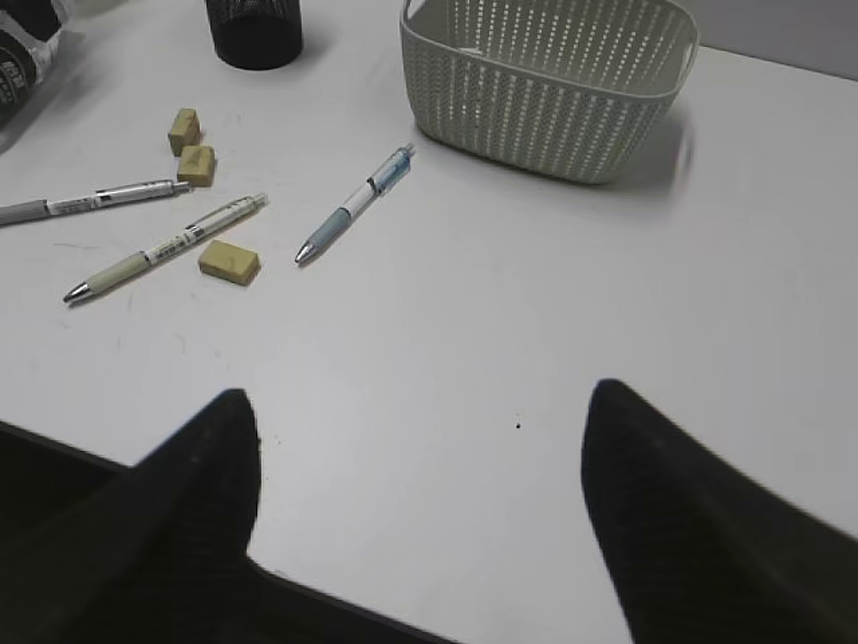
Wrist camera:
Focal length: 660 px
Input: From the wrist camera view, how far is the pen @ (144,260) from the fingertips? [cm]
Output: 35.5cm
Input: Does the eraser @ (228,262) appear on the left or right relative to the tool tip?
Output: Left
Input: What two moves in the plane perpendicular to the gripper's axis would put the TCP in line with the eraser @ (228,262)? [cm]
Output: Left 12.1cm and down 8.2cm
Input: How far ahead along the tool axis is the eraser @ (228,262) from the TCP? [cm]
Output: 29.8cm
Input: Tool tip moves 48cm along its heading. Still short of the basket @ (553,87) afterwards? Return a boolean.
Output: False
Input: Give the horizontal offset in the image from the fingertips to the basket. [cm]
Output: Right 9.2cm
